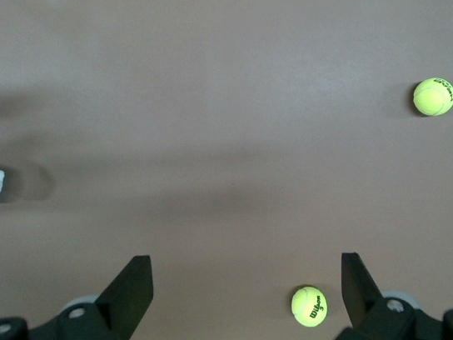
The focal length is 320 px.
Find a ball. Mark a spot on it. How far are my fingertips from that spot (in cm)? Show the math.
Where the fingertips would meet: at (247, 258), depth ≈ 16.4 cm
Ball: at (434, 98), depth ≈ 54.6 cm
Ahead = object depth - fingertip depth = 54.6 - 16.4 = 38.2 cm
Right of the fingertips ≈ 29.3 cm
Down from the fingertips ≈ -13.2 cm
Distance = √(ahead² + right² + down²) = √(38.2² + 29.3² + (-13.2)²) = 49.9 cm
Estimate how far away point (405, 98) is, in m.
0.602
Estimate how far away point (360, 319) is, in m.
0.120
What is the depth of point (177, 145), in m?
0.620
